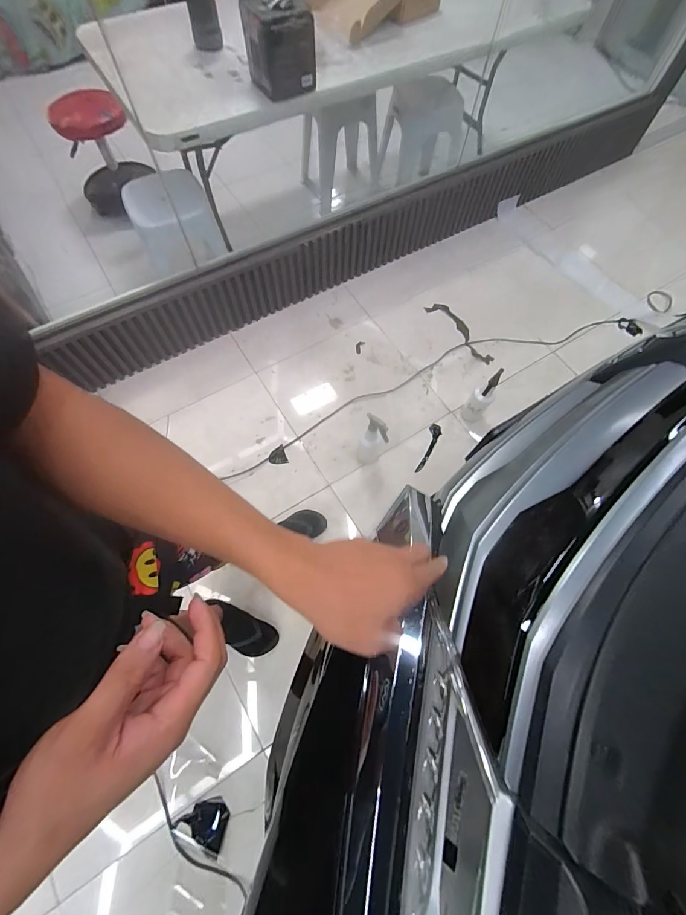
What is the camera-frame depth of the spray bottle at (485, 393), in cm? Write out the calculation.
Edge pixels: (502, 368), (465, 421)
Real size across the line of sight ≈ 24.4 cm
Size in pixels = sqrt((502 - 465)^2 + (421 - 368)^2) = 65 px
Focal length ≈ 370 px
Depth = focal length * real size / size in pixels = 370 * 24.4 / 65 = 138.9 cm
